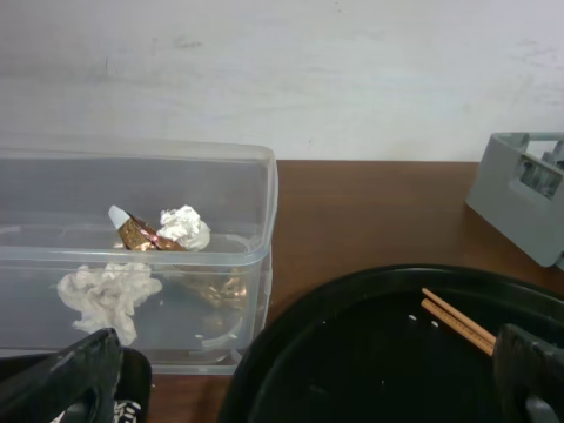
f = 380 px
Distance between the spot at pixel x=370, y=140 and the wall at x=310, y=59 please Looks like 166 mm.
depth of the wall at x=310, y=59 559 mm from the camera.
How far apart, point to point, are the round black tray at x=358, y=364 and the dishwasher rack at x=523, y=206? My estimate is 295 mm.
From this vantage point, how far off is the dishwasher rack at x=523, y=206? It's about 429 mm away.
